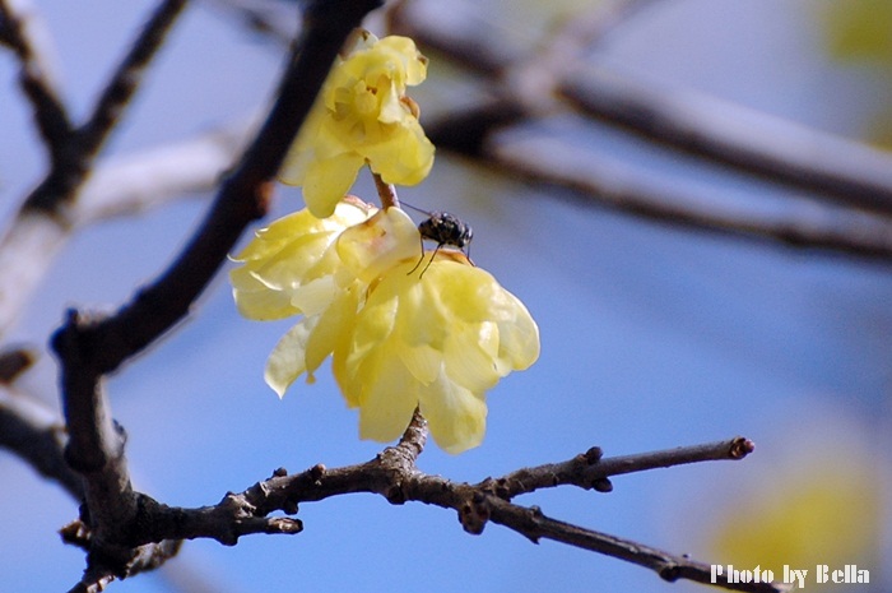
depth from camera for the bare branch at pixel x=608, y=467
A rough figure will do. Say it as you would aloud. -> seventeen centimetres
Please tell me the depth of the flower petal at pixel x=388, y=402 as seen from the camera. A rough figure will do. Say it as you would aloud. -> nineteen centimetres
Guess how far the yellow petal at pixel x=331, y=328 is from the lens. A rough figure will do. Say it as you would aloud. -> nineteen centimetres
